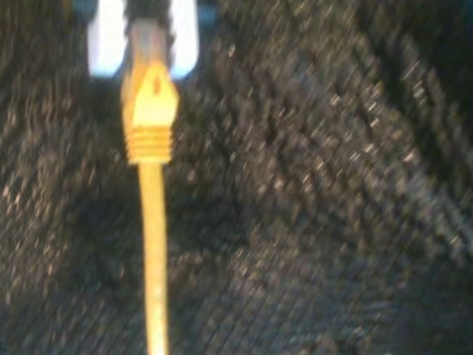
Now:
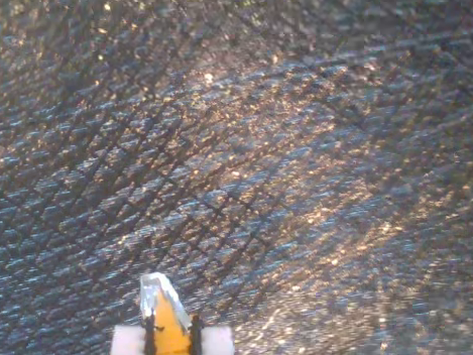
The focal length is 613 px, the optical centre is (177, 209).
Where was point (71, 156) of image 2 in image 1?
out of view
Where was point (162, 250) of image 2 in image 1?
out of view
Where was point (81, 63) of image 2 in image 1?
out of view
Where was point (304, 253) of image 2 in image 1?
out of view
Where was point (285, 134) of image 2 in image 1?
out of view
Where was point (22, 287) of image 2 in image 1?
out of view
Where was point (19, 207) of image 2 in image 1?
out of view
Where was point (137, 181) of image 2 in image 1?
out of view
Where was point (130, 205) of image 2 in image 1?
out of view
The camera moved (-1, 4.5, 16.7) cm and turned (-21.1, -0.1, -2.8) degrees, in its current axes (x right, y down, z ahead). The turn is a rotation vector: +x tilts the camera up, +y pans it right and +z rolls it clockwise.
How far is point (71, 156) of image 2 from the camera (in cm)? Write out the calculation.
Match in image 1: out of view, so can't triangulate
Estimated depth ≈ 26.0 cm
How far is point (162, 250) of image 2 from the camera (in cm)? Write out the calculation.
Match in image 1: out of view, so can't triangulate
Estimated depth ≈ 26.7 cm
